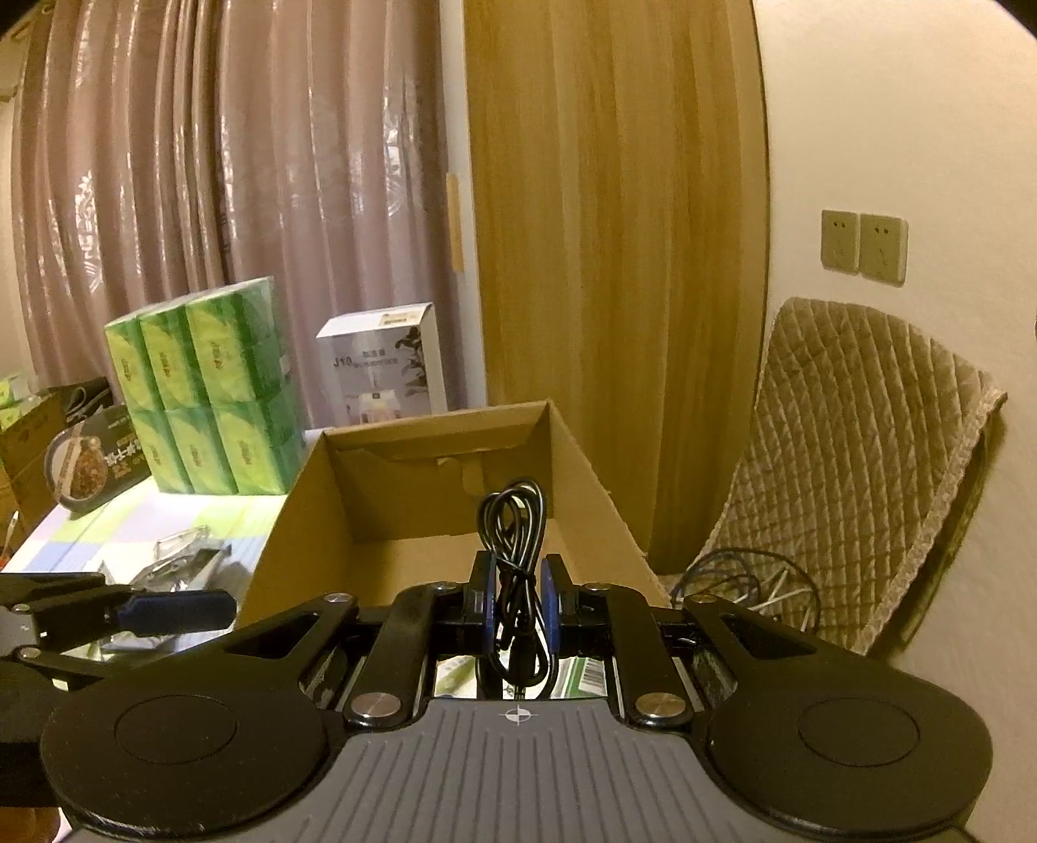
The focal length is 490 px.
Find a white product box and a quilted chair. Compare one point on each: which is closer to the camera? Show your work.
White product box: at (383, 370), depth ≈ 56.2 cm
Quilted chair: at (862, 467), depth ≈ 49.9 cm
Depths: 49.9 < 56.2
Closer to the camera: quilted chair
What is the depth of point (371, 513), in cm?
45.2
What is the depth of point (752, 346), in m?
0.791
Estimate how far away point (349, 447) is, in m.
0.419
